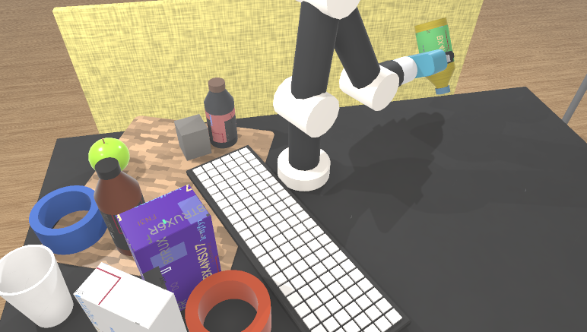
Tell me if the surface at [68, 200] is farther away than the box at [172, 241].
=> yes
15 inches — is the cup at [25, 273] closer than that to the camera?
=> no
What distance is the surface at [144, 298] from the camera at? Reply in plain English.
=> The surface at [144, 298] appears at a camera distance of 16.5 inches.
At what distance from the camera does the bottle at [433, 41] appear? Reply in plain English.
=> The distance between the lens and the bottle at [433, 41] is 34.5 inches.
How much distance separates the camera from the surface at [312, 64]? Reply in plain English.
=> The camera sees the surface at [312, 64] at a depth of 24.2 inches.
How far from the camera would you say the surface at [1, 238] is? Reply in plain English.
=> Along the camera's viewing axis, the surface at [1, 238] is 57.9 inches out.
